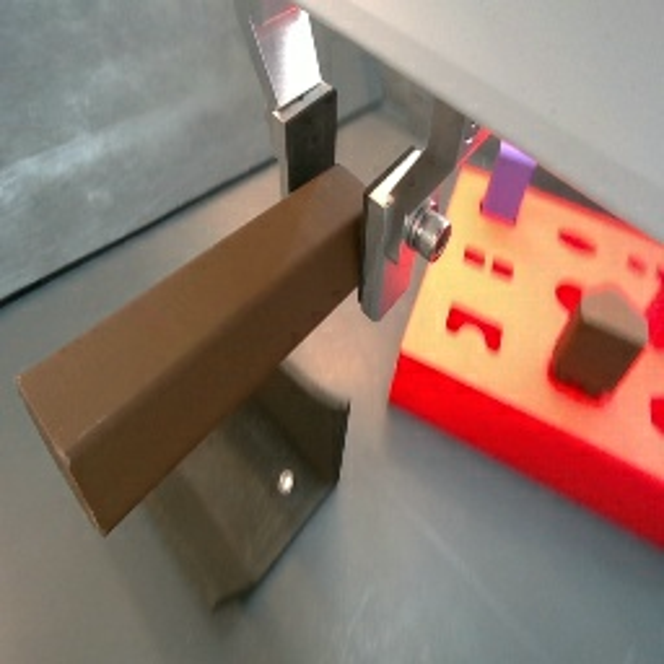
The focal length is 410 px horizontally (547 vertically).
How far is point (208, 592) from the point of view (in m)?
0.214

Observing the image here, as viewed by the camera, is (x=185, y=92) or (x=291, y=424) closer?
(x=291, y=424)

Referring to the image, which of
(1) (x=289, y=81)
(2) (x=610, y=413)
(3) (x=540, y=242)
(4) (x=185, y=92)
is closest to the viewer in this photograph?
(1) (x=289, y=81)

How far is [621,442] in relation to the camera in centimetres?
26.6

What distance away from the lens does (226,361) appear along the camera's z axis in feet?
0.361

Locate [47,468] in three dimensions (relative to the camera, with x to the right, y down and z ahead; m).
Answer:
(-0.193, 0.071, 0.279)

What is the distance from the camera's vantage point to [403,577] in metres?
0.259

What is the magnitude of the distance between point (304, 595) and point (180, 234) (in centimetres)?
29.8

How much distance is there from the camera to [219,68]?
478 millimetres

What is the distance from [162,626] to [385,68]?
0.607m

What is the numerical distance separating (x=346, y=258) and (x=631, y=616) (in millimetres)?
272

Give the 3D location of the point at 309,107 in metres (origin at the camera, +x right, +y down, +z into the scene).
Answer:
(-0.005, -0.059, 0.141)

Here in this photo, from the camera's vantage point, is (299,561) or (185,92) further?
(185,92)

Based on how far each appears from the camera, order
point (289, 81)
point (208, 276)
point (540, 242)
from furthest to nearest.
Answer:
1. point (540, 242)
2. point (289, 81)
3. point (208, 276)

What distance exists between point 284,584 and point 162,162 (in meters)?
0.346

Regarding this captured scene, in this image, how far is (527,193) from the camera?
0.423m

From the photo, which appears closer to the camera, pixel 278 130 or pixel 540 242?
pixel 278 130

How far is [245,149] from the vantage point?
0.487 meters

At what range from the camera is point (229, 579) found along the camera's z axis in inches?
9.03

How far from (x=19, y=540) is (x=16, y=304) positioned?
174mm

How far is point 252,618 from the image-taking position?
240 millimetres

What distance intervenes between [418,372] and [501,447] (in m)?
0.076

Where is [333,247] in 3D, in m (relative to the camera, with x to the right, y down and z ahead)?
(0.003, -0.020, 0.130)
